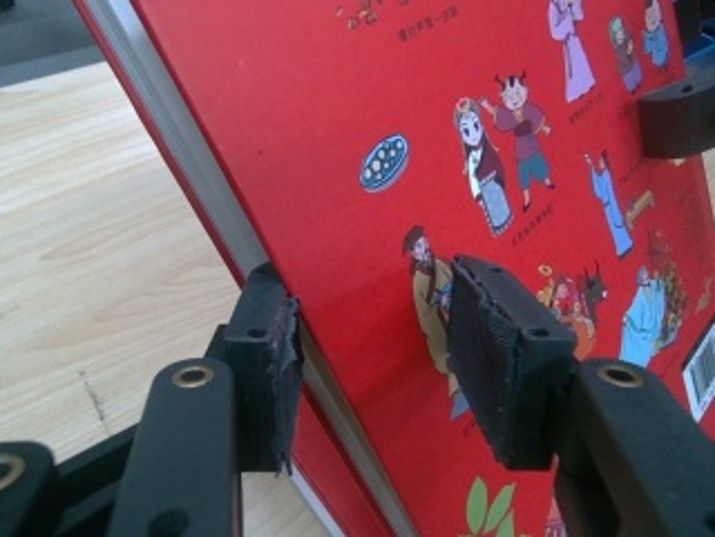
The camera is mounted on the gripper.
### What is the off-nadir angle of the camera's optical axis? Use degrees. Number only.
40

